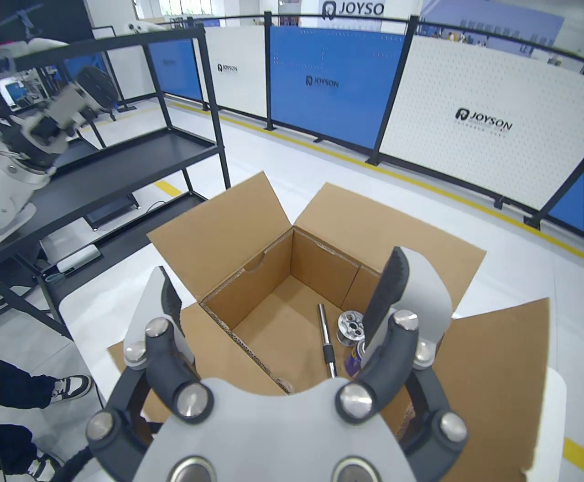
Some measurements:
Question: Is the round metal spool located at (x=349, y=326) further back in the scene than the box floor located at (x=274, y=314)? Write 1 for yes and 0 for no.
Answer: 0

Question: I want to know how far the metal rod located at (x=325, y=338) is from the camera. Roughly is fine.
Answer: Approximately 0.43m.

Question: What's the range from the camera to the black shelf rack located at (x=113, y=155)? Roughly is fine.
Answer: Roughly 0.77m.

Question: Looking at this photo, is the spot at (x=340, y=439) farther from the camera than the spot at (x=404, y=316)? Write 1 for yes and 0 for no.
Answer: 0

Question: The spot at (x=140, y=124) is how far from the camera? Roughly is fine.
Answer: 2.64m.

